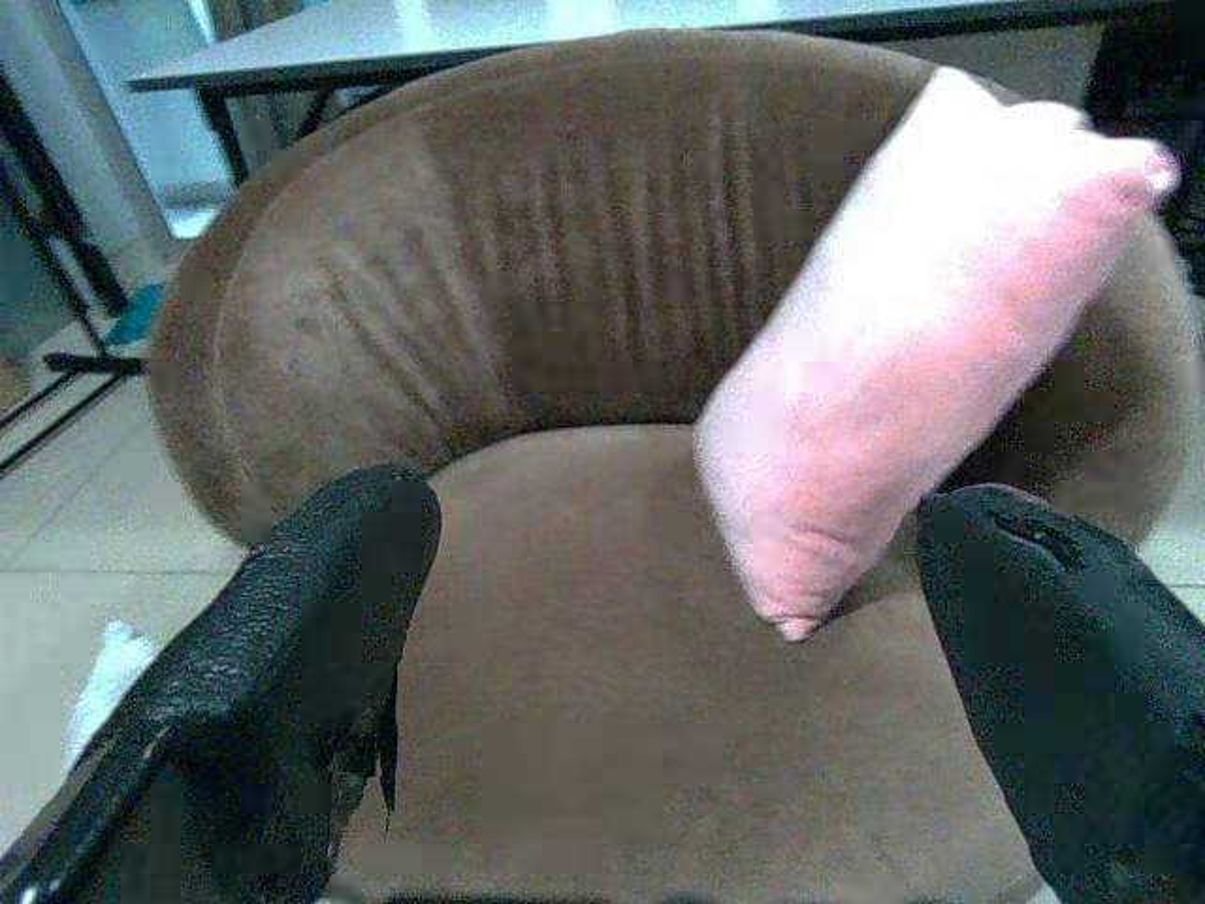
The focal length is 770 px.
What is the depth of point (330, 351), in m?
0.71
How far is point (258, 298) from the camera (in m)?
0.67
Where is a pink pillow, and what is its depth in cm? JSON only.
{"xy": [921, 358], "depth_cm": 48.4}
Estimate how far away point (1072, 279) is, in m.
0.45
